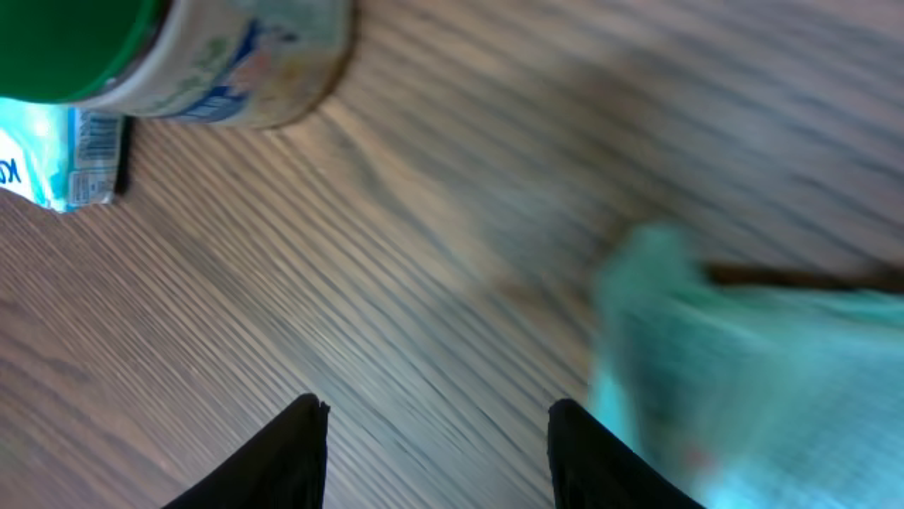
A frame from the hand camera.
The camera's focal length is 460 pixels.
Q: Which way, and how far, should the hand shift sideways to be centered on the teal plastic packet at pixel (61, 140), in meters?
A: Left by 0.124 m.
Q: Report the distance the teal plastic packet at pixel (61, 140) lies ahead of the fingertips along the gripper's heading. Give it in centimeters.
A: 7.5 cm.
